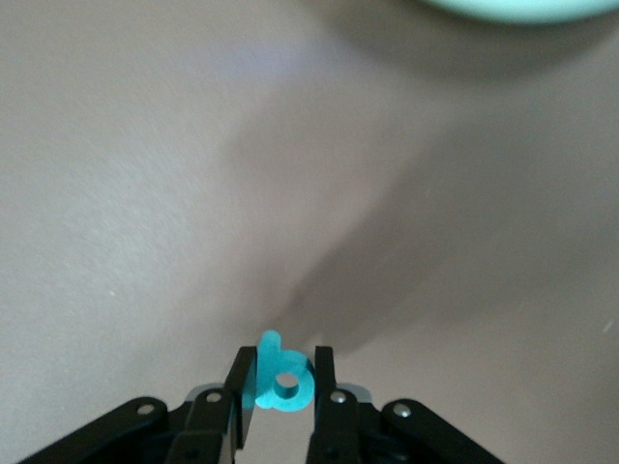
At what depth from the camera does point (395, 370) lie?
0.182m

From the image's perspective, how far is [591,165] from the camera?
0.548ft

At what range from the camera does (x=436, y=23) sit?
0.151 metres

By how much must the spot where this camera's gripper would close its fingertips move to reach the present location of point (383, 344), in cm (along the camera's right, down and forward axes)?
(4.5, -0.6, 1.5)

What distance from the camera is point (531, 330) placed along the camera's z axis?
0.182 meters

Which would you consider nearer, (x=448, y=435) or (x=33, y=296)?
(x=448, y=435)

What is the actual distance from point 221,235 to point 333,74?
8.3 centimetres

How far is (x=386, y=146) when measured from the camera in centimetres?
16.1

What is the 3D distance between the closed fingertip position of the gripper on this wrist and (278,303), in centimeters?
2.9

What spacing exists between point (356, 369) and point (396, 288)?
0.147ft

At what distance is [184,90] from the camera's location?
0.152 metres

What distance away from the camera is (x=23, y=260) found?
0.161m

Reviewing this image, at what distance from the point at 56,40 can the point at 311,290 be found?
0.145 metres

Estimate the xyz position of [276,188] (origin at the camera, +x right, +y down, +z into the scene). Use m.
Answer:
(-0.015, -0.020, 0.161)

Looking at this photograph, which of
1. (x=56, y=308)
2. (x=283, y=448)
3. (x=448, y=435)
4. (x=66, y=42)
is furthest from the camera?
(x=283, y=448)

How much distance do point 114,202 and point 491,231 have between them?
0.167 metres

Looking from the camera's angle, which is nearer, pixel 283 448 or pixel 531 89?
pixel 531 89

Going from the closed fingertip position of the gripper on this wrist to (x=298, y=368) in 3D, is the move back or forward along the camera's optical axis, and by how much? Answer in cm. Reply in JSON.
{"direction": "back", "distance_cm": 2.2}

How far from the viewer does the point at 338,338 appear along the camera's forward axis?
177mm

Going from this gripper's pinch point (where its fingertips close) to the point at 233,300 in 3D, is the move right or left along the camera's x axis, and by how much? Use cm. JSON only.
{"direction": "left", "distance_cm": 2.5}

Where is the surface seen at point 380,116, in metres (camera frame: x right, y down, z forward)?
(0.029, -0.049, 0.158)

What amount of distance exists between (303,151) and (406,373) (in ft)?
0.386

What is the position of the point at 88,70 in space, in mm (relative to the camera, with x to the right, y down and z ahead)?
(-89, -65, 148)

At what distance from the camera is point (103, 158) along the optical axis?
0.155 meters

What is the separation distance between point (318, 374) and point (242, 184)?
0.272 feet

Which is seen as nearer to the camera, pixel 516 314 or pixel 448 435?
pixel 448 435

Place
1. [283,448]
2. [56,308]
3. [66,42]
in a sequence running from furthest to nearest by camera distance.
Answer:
[283,448] → [56,308] → [66,42]
